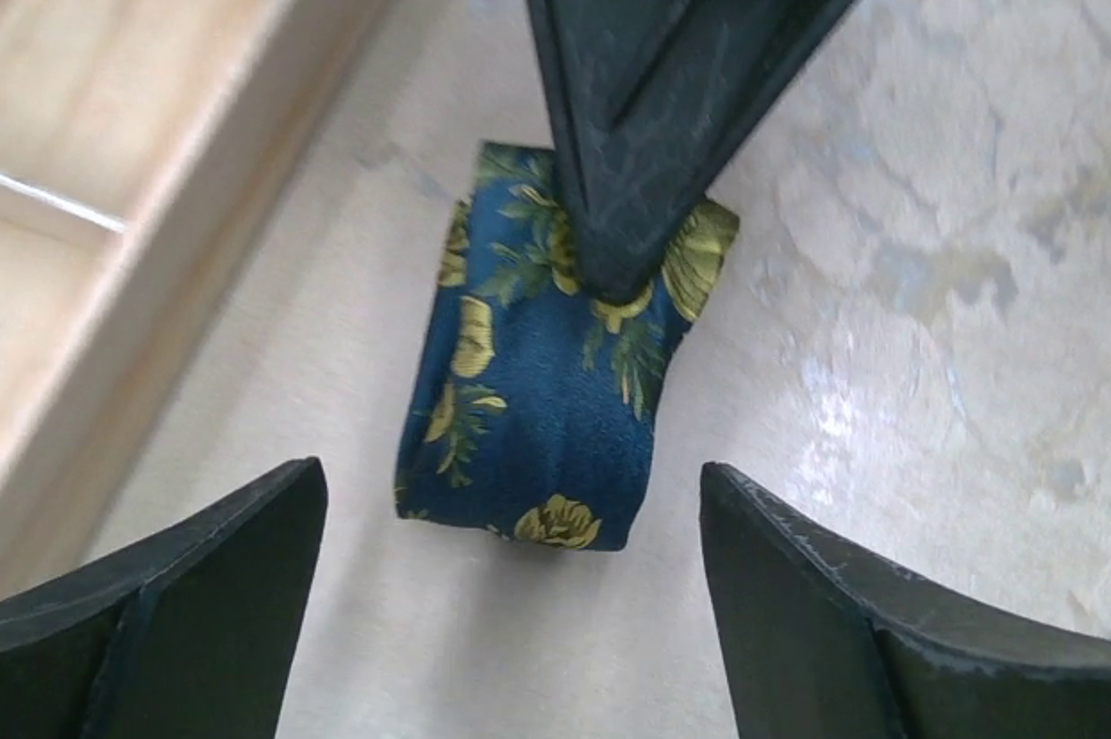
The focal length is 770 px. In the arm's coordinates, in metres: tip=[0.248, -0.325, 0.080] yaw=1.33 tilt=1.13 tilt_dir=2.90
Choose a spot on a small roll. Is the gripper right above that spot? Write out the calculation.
Small roll: at (524, 461)
Going straight down, the gripper lands at: (511, 483)
Error right in the picture ≈ 0.003 m
Error up in the picture ≈ 0.004 m
Picture right, in the arm's axes = (cos(yaw), sin(yaw)) = (cos(1.33), sin(1.33)) = (0.238, 0.971)
Picture up, in the arm's axes = (-sin(yaw), cos(yaw)) = (-0.971, 0.238)
Move = error right × picture right + error up × picture up = 0.003 × (0.238, 0.971) + 0.004 × (-0.971, 0.238) = (-0.003, 0.004) m
Goal = tip + move = (0.248, -0.325) + (-0.003, 0.004) = (0.245, -0.321) m
Distance to move = √((-0.003)² + 0.004²) = 0.005 m
Lined up (within 0.02 m)? 0.005 < 0.02, so yes
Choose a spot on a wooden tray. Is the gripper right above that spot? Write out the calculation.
Wooden tray: at (61, 74)
Going straight down, the gripper lands at: (511, 483)
Error right in the picture ≈ -0.148 m
Error up in the picture ≈ 0.134 m
Picture right, in the arm's axes = (cos(yaw), sin(yaw)) = (cos(1.33), sin(1.33)) = (0.238, 0.971)
Picture up, in the arm's axes = (-sin(yaw), cos(yaw)) = (-0.971, 0.238)
Move = error right × picture right + error up × picture up = -0.148 × (0.238, 0.971) + 0.134 × (-0.971, 0.238) = (-0.165, -0.112) m
Goal = tip + move = (0.248, -0.325) + (-0.165, -0.112) = (0.083, -0.437) m
Distance to move = √((-0.165)² + (-0.112)²) = 0.199 m
Lined up (within 0.02 m)? 0.199 ≥ 0.02, so no
